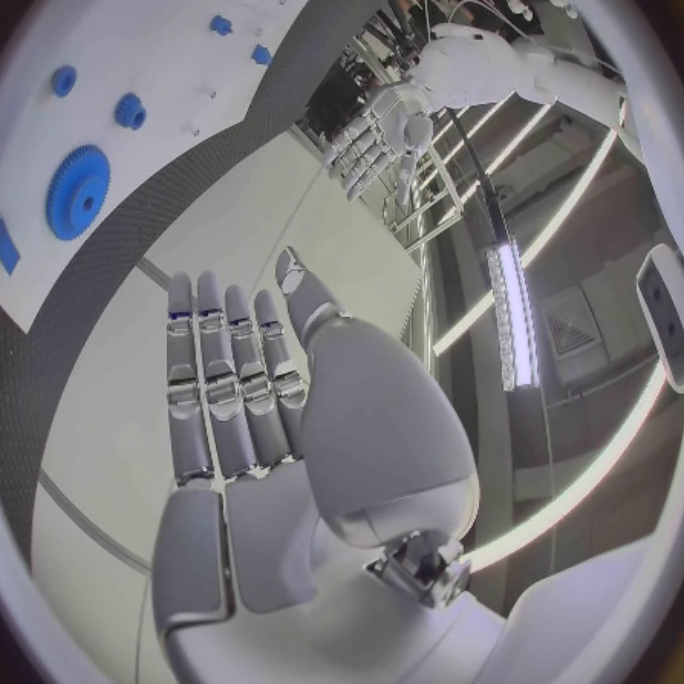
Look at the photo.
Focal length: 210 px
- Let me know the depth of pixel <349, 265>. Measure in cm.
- approx. 125.7 cm
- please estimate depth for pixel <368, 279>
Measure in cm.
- approx. 129.7 cm
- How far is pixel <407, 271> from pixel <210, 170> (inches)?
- approx. 51.6 in
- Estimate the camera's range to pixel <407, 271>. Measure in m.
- approx. 1.379 m
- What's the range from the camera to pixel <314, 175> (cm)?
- approx. 115.6 cm
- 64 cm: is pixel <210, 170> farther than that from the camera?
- no
